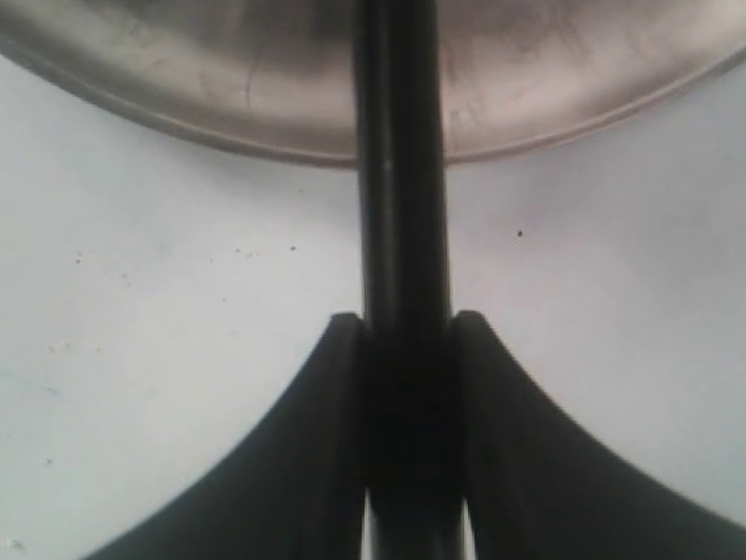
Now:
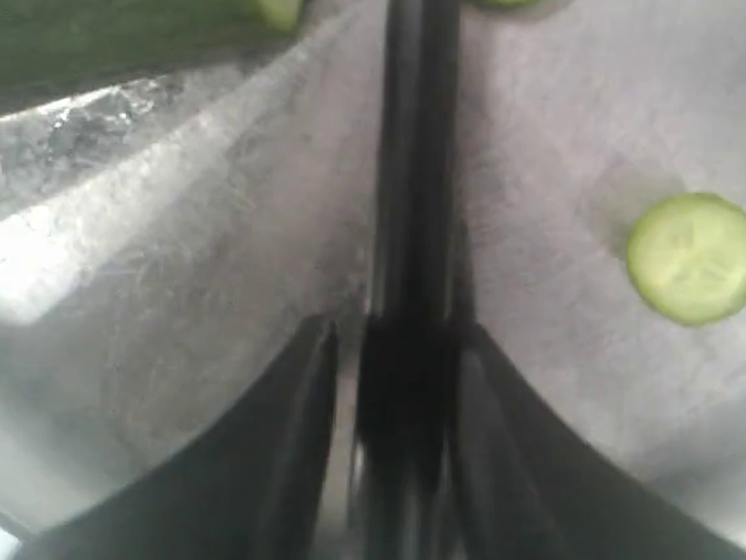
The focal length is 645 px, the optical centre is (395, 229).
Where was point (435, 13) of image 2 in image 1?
out of view
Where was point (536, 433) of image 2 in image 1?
on the gripper
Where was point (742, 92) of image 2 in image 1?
out of view
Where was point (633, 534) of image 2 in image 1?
on the gripper
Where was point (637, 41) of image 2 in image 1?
out of view
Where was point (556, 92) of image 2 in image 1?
out of view
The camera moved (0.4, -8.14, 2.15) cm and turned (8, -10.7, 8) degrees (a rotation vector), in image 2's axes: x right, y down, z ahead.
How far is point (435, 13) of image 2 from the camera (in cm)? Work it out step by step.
In image 1: out of view, so can't triangulate
Depth by eye ≈ 10.9 cm
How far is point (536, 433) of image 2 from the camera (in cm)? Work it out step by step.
In image 1: it moves with the camera, so can't triangulate
Depth by eye ≈ 7.8 cm
